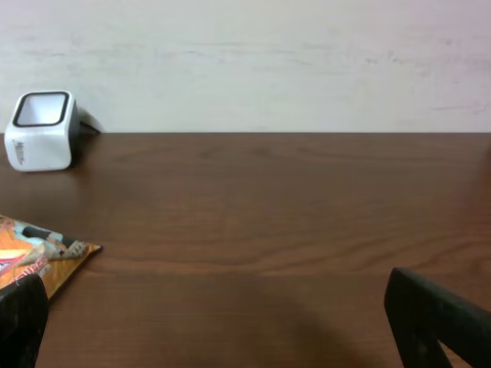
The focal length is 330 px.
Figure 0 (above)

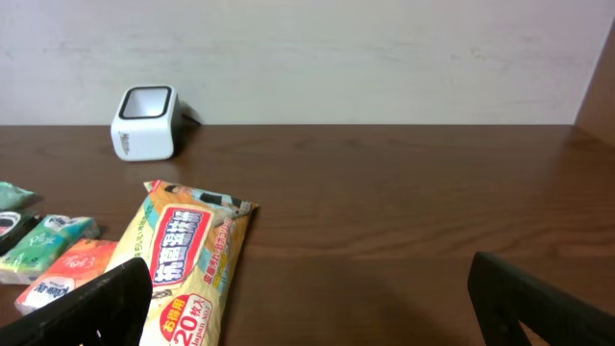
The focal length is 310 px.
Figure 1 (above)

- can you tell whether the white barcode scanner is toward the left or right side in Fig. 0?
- Left.
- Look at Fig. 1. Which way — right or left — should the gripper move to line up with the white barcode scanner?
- Left.
